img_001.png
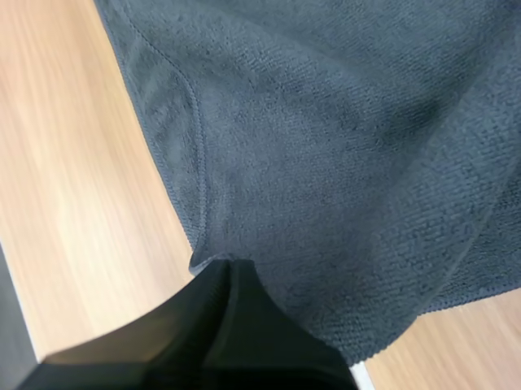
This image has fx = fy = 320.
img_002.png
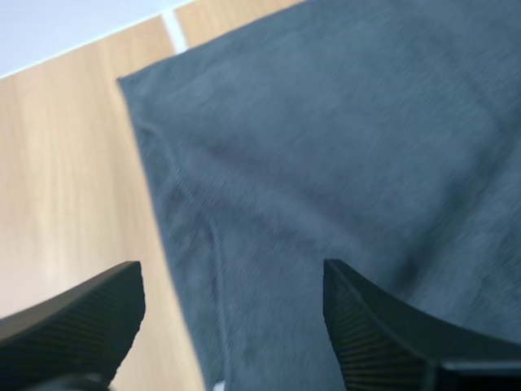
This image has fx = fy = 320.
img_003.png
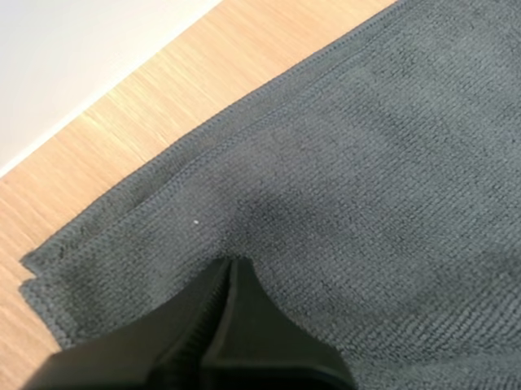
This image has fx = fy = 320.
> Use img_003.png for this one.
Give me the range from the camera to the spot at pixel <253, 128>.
14 cm
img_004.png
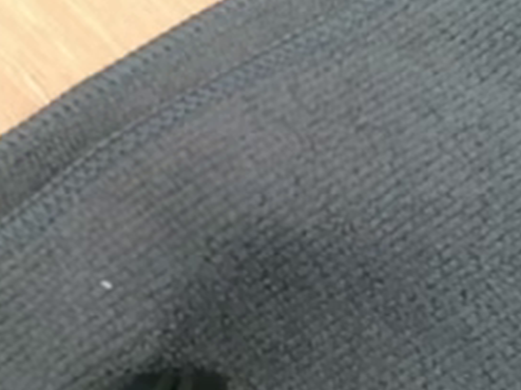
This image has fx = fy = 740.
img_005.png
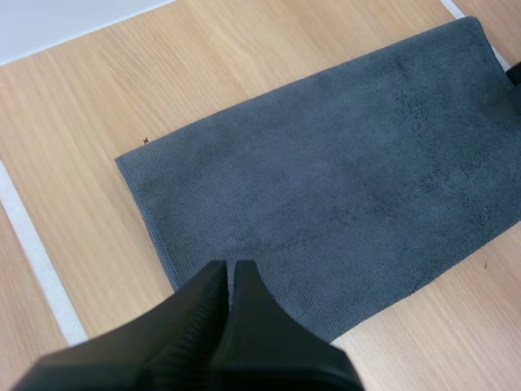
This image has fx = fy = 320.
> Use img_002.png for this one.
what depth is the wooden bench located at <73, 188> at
27 cm
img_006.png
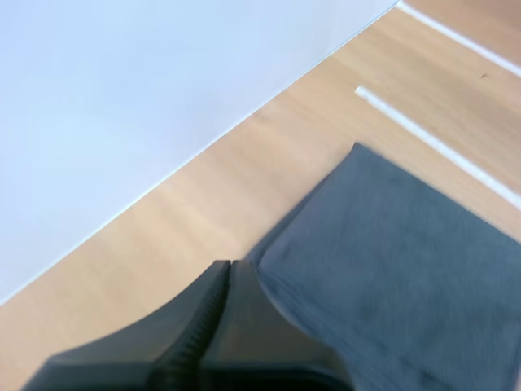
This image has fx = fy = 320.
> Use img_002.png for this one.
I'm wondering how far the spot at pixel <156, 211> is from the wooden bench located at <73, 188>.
8 cm
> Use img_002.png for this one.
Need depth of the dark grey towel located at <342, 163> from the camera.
24 cm
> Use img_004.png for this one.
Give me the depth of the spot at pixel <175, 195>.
13 cm
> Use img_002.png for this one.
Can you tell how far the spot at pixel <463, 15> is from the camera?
26 cm
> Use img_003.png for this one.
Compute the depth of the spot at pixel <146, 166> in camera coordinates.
13 cm
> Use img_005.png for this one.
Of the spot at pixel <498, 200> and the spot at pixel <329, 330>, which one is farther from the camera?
The spot at pixel <498, 200>
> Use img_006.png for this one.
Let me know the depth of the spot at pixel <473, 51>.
39 cm
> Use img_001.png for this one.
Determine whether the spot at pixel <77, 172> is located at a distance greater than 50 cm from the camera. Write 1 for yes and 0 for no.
0
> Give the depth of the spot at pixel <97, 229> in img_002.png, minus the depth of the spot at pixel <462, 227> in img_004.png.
12 cm
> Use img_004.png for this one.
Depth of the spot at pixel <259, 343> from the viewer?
13 cm
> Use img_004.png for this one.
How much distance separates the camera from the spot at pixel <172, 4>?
14 cm
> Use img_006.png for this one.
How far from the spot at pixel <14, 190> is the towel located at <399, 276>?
30 cm
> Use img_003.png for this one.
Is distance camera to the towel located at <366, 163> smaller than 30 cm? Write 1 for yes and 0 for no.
1
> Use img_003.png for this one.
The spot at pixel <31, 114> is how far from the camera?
12 cm
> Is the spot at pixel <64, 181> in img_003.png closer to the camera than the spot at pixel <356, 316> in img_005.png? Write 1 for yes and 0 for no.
1
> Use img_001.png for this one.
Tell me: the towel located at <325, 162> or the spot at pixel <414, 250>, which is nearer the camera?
The spot at pixel <414, 250>
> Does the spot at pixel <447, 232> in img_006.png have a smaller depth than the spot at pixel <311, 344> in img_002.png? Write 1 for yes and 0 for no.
0
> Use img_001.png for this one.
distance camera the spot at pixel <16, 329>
25 cm
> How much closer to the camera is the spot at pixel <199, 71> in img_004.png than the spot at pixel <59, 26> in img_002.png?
15 cm
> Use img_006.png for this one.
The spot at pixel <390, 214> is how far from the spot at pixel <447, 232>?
5 cm
